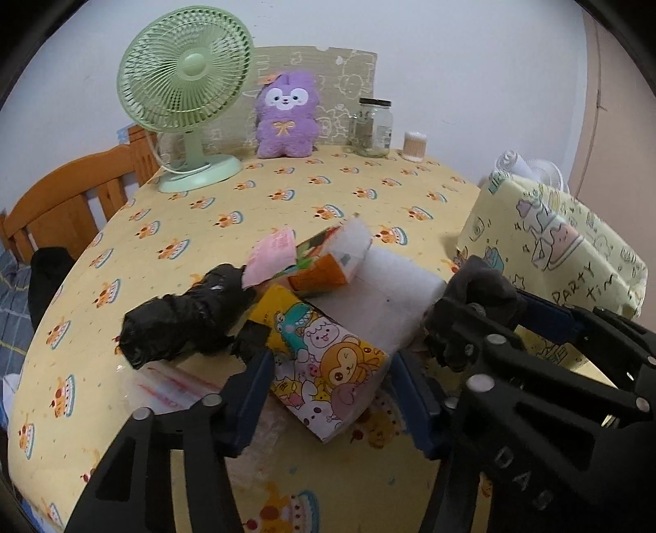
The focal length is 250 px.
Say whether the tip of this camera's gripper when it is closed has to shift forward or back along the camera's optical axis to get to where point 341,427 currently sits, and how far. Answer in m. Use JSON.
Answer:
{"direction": "back", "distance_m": 0.032}

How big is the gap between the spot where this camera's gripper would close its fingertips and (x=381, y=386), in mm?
39

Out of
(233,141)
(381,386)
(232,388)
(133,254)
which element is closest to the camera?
(232,388)

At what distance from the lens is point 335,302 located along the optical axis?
0.143 meters

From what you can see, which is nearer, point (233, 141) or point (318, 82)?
point (318, 82)

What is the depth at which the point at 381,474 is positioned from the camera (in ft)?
0.324

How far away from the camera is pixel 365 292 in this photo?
146 millimetres

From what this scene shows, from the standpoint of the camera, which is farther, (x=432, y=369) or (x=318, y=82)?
(x=318, y=82)

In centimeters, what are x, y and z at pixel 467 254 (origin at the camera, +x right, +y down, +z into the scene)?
(12.7, -3.0, 20.9)

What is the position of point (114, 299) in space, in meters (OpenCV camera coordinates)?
(-0.205, 0.011, 0.173)

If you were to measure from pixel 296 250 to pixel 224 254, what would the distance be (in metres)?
0.096

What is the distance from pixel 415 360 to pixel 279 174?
1.303 feet

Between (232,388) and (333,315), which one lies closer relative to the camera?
(232,388)

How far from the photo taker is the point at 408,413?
79mm

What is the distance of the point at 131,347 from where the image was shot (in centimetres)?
9.9

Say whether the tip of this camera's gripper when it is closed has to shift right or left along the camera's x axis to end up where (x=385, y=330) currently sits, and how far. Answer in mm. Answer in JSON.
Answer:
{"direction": "right", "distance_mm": 29}

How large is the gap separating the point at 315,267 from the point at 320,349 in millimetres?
47

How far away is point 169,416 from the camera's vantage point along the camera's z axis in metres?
0.063

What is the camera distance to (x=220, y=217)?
280mm

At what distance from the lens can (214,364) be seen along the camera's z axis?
0.142 metres

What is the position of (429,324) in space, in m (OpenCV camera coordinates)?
(0.054, 0.020, 0.130)

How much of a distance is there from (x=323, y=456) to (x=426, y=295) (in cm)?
10.6

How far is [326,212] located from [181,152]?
504 mm

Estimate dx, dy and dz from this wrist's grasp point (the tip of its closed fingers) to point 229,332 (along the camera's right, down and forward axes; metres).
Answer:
(-0.068, -0.004, 0.029)

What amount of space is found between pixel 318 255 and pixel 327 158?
431mm

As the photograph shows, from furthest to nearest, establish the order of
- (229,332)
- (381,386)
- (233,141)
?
(233,141) > (229,332) > (381,386)

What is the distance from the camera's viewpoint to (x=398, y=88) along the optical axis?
0.497m
